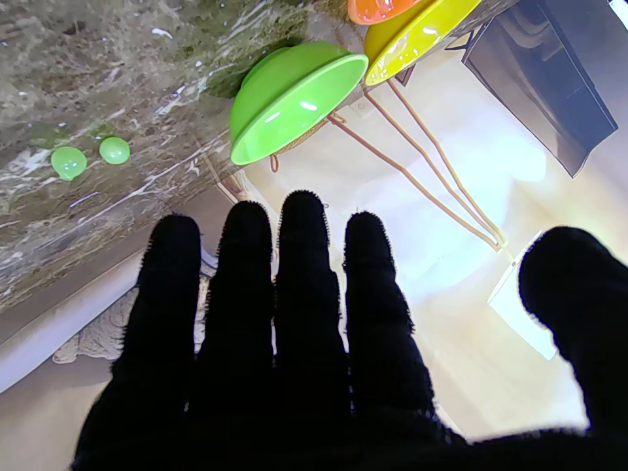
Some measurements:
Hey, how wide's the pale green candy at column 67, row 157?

Approx. 1.9 cm.

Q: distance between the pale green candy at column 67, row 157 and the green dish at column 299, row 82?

Approx. 16.5 cm.

